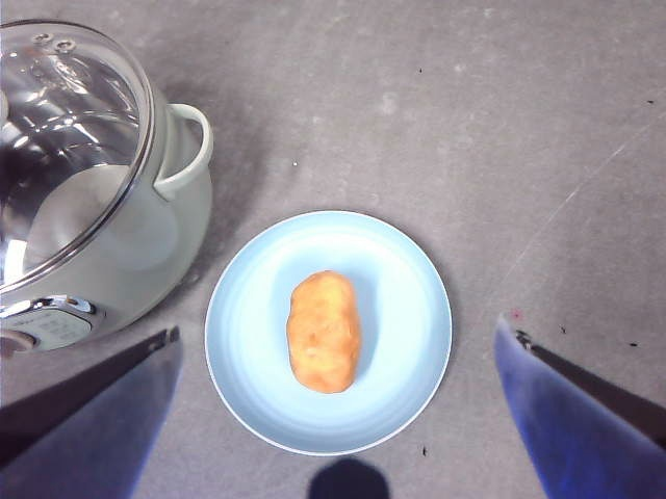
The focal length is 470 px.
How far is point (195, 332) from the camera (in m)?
0.408
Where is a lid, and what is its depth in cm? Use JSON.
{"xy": [75, 96], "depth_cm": 41.4}
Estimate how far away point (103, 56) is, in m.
0.371
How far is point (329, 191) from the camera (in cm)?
45.2
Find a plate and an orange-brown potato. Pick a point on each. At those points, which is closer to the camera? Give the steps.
Plate: pixel (401, 293), depth ~ 40.3 cm
Orange-brown potato: pixel (323, 322), depth ~ 34.5 cm
Comparison: 34.5 < 40.3
Closer: orange-brown potato
